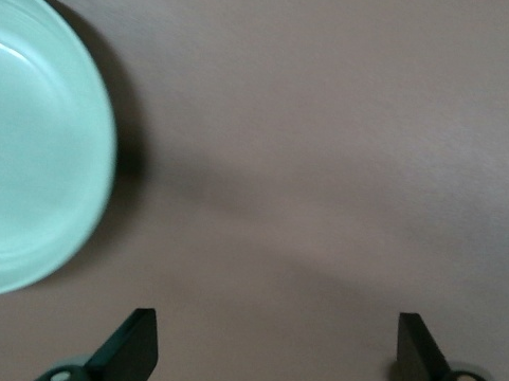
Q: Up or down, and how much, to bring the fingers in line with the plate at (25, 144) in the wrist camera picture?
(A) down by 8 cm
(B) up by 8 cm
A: (B) up by 8 cm
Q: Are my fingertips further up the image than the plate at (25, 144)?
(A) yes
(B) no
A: (B) no
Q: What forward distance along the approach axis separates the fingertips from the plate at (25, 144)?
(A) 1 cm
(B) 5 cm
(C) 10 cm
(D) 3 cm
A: (C) 10 cm
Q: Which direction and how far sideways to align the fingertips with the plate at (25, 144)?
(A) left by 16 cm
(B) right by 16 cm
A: (A) left by 16 cm
